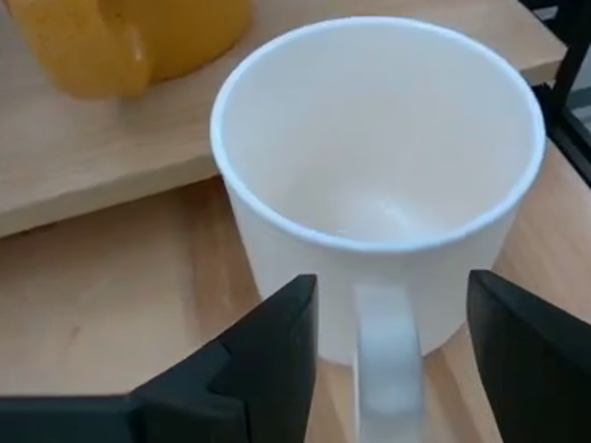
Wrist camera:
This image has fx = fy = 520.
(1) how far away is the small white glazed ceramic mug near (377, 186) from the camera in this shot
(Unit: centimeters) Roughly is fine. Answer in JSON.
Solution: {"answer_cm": 18}
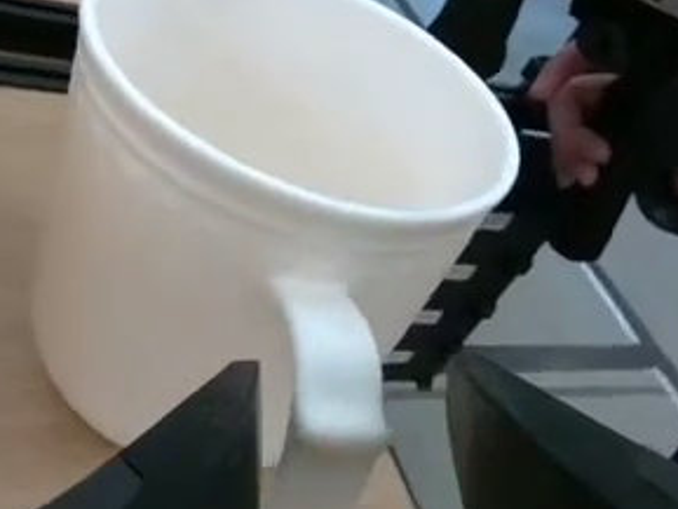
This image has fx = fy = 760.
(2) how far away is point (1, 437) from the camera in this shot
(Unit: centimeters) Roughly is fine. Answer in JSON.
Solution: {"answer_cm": 16}
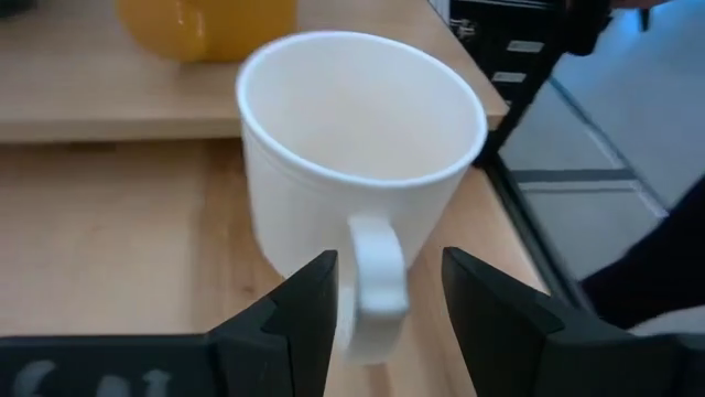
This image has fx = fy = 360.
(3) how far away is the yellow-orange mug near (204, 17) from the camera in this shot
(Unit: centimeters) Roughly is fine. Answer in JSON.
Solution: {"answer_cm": 17}
